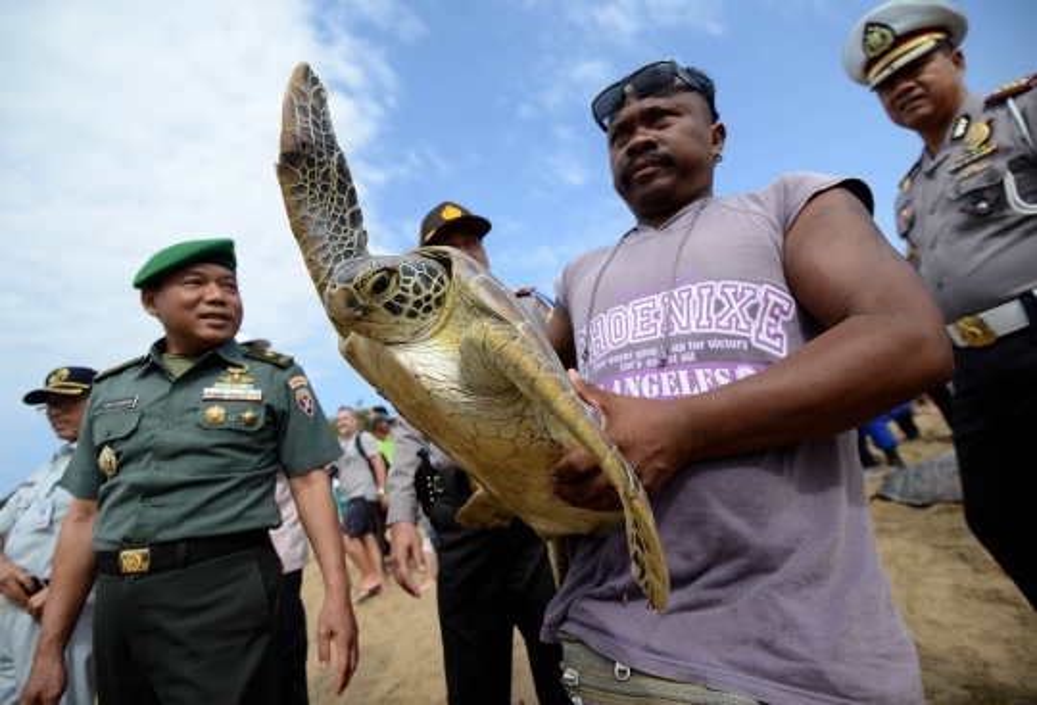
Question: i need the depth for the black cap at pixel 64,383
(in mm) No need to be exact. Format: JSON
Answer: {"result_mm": 1801}

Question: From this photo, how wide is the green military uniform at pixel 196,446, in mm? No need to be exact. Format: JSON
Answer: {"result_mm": 489}

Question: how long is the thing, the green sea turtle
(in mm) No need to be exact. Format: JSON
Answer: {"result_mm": 759}

